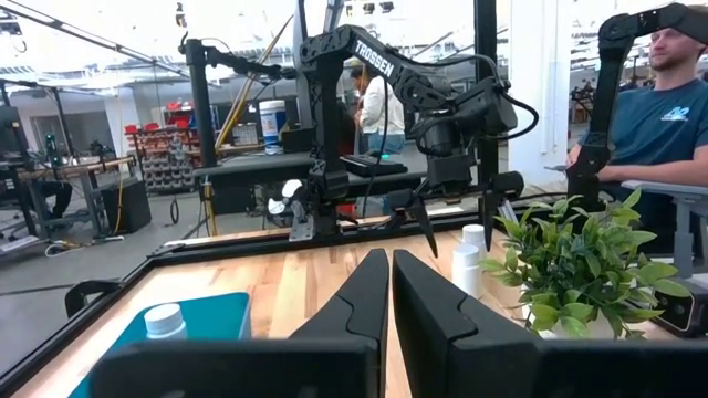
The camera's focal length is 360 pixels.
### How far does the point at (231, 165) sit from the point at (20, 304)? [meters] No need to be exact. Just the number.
2.27

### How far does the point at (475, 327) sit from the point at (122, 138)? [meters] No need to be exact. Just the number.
4.92

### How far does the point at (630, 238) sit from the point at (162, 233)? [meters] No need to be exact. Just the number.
3.72

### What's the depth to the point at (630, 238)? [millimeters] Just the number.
332

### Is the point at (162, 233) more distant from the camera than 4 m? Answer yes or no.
No

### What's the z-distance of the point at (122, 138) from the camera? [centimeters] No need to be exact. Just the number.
409

